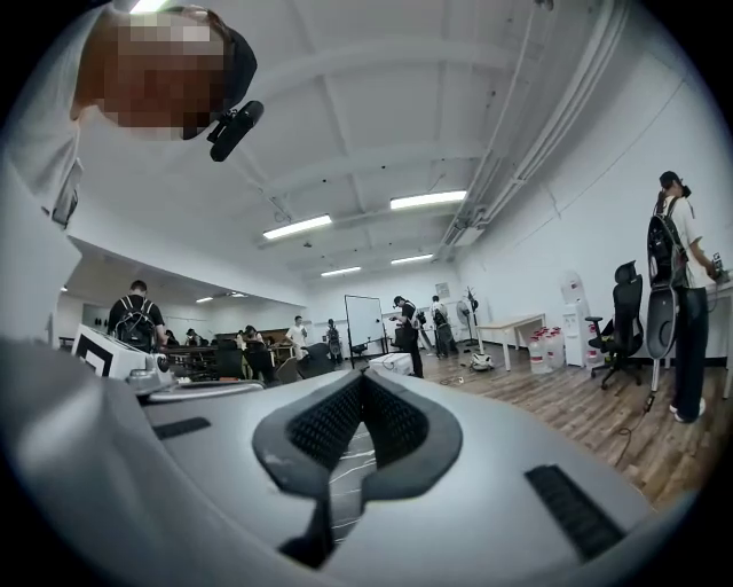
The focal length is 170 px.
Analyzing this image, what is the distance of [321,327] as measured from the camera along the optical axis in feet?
18.298

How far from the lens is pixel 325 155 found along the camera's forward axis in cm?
225.8

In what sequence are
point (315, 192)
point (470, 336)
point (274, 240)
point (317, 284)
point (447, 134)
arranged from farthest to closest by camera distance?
1. point (317, 284)
2. point (470, 336)
3. point (274, 240)
4. point (315, 192)
5. point (447, 134)

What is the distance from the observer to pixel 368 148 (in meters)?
2.244

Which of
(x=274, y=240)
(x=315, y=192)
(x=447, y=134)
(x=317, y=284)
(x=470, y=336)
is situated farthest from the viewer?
(x=317, y=284)

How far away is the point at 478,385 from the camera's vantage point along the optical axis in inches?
78.99

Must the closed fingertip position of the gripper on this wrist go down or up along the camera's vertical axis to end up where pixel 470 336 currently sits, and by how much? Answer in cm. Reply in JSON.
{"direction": "down", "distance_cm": 149.3}

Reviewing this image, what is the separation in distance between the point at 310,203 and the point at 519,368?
471.6 centimetres

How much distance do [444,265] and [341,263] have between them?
345.8 centimetres

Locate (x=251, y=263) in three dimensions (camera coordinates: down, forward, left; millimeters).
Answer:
(-575, 3643, 2729)

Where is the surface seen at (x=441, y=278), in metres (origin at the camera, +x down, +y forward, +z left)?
(-0.312, 5.497, -2.529)

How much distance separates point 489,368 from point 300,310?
5483mm

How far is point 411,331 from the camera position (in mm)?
2996

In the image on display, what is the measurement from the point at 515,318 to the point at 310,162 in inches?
178.90

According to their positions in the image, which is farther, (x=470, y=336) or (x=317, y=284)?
(x=317, y=284)

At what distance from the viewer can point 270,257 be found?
440.2 centimetres

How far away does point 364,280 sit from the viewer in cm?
570.6

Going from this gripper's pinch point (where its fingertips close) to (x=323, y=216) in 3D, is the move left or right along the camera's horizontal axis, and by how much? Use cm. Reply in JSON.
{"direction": "left", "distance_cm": 62.8}

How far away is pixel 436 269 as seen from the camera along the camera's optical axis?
555.8 centimetres

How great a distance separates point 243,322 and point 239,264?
3.513 meters

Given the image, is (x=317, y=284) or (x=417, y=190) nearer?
(x=417, y=190)

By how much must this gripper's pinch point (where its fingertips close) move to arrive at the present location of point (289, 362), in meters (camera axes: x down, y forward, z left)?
(0.975, 2.013, 1.038)

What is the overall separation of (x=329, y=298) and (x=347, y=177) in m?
3.902

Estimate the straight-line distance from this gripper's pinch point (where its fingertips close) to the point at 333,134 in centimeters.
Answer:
293.4

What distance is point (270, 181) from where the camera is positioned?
8.152 ft

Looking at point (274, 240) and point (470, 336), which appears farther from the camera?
point (470, 336)

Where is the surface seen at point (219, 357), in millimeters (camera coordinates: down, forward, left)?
(1196, 2300, 2510)
